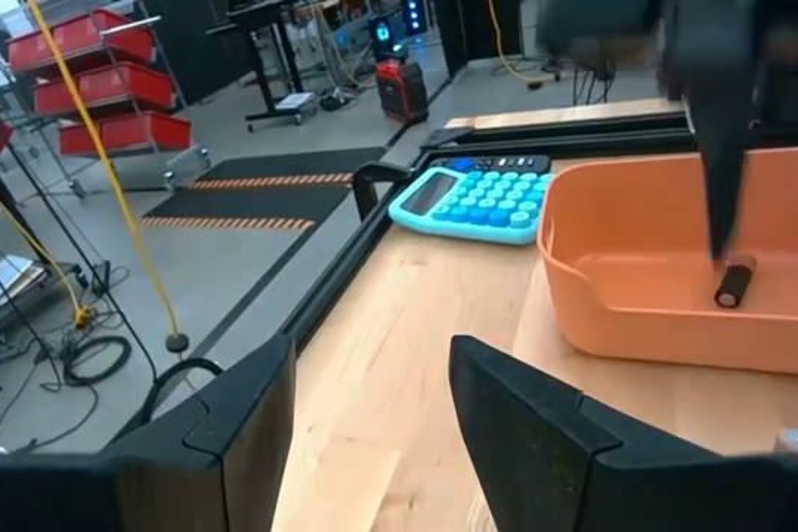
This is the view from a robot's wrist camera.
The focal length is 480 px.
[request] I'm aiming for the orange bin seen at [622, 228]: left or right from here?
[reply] right
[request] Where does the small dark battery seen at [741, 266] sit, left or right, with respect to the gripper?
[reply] right
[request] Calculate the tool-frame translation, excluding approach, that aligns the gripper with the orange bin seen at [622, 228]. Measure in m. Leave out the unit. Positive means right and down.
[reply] (0.210, 0.040)
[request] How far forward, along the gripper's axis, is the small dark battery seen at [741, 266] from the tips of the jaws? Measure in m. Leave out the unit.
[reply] 0.219
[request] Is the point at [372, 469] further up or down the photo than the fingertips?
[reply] down
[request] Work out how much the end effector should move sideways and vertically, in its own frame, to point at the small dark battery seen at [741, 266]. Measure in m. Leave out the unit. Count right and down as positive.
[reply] (0.272, 0.056)
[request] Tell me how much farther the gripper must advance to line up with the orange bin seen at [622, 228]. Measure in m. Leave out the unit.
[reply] 0.264
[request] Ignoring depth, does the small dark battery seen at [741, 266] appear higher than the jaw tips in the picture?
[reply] yes
